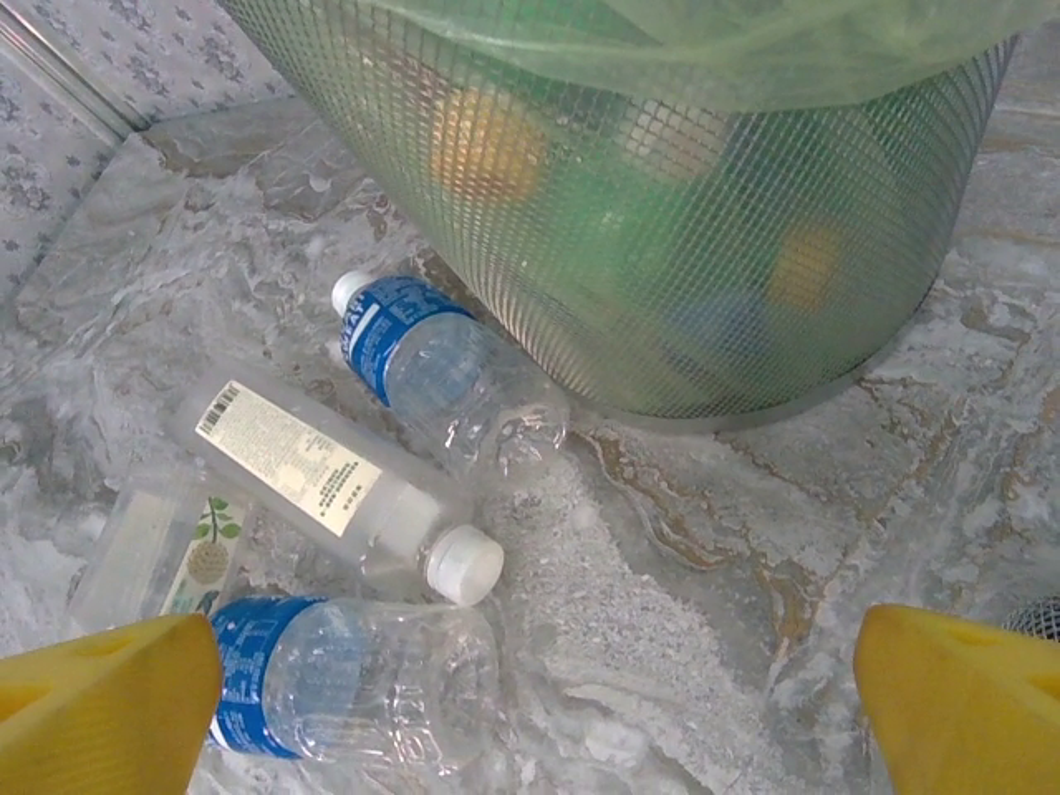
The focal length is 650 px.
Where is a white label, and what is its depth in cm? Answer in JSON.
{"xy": [303, 464], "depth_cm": 29.5}
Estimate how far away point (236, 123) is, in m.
0.612
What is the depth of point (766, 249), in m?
0.182
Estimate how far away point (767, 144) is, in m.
0.146
